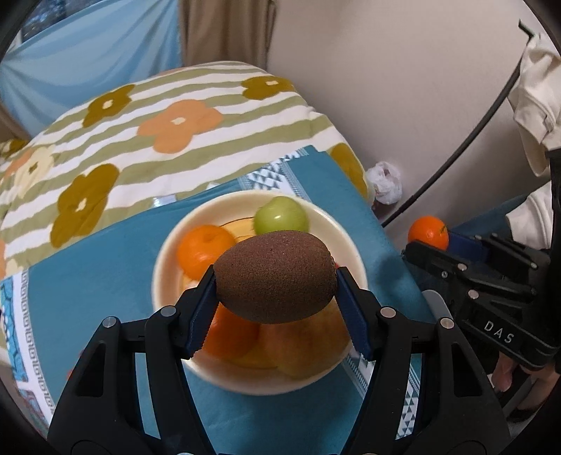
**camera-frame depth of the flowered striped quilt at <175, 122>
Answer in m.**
Around 0.594 m.

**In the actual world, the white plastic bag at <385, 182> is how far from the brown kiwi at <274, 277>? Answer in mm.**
Around 739 mm.

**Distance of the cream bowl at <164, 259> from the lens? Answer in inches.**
Around 6.8 in.

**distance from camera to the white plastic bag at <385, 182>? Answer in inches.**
Around 27.9 in.

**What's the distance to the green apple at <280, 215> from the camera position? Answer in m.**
Around 0.192 m.

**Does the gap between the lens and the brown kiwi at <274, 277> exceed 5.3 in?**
No.

